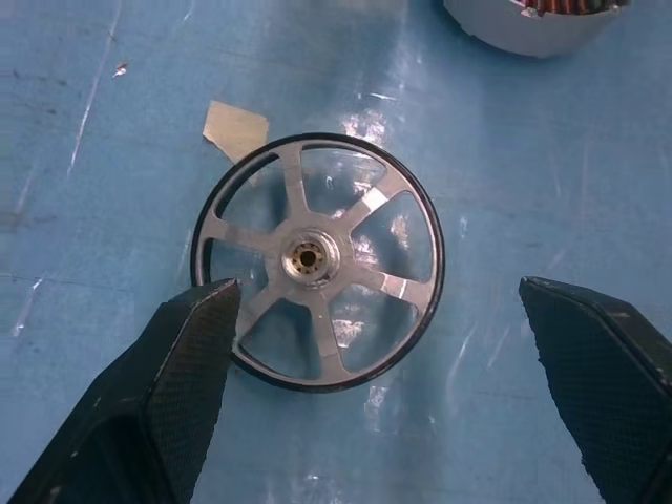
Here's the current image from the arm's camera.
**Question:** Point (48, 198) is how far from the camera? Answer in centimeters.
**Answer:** In this image, the depth of point (48, 198) is roughly 15.1 cm.

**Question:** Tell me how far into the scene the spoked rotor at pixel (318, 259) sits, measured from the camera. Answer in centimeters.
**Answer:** From where the picture was taken, the spoked rotor at pixel (318, 259) is about 13.3 cm away.

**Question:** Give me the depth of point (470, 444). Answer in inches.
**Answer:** Point (470, 444) sits 6.1 in from the camera.

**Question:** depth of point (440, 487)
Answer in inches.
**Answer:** From the lens, point (440, 487) is about 5.9 in away.

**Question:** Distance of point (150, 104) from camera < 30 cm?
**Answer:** Yes

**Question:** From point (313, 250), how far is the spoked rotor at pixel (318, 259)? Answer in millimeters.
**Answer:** A string stretched from point (313, 250) to the spoked rotor at pixel (318, 259) would measure 3 mm.

